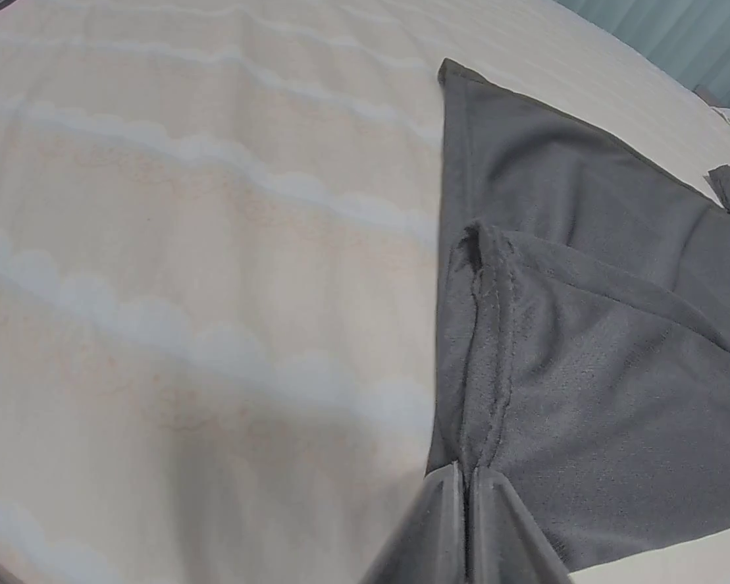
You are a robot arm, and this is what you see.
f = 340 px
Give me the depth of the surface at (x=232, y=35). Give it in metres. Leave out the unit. 0.205
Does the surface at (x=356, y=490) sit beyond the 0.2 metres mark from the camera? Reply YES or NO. NO
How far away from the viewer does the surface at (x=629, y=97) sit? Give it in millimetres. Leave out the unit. 379
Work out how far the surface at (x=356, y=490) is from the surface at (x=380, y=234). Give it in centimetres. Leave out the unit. 9.5
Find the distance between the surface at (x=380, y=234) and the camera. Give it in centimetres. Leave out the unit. 14.1
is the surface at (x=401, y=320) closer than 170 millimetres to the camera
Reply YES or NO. YES
